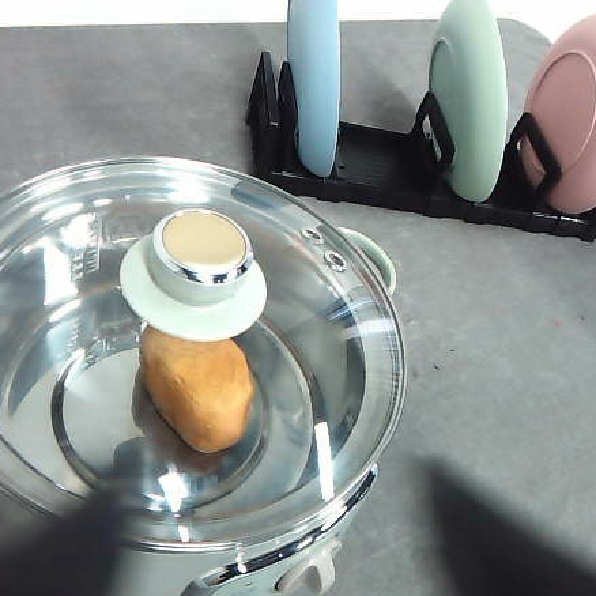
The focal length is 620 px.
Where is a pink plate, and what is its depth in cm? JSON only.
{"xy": [588, 108], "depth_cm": 60.2}
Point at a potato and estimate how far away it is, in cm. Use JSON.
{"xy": [197, 388], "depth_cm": 34.4}
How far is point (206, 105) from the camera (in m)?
0.690
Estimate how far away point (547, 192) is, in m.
0.676
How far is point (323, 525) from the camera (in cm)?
28.7
